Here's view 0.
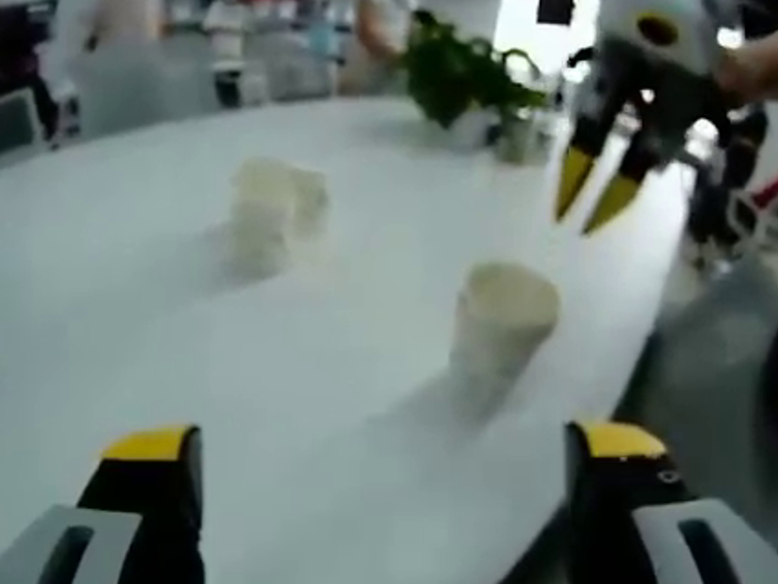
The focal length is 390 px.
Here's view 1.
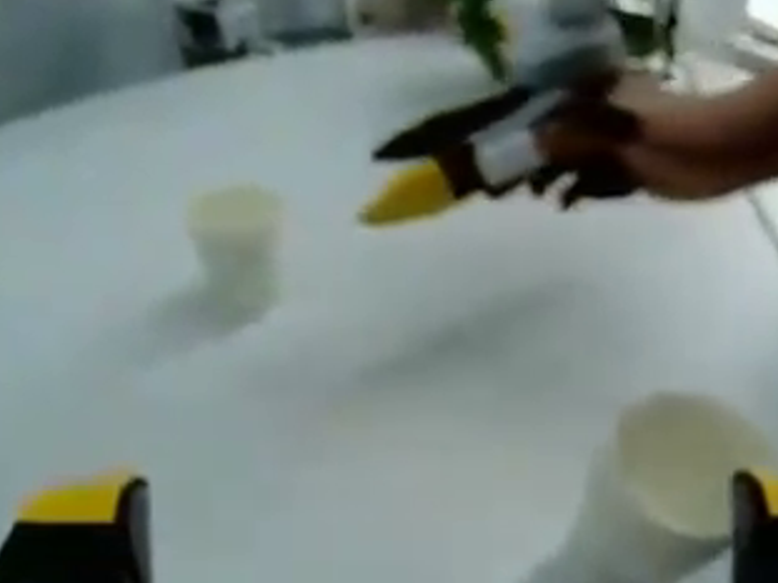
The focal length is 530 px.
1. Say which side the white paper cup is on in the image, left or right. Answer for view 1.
left
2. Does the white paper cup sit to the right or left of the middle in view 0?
right
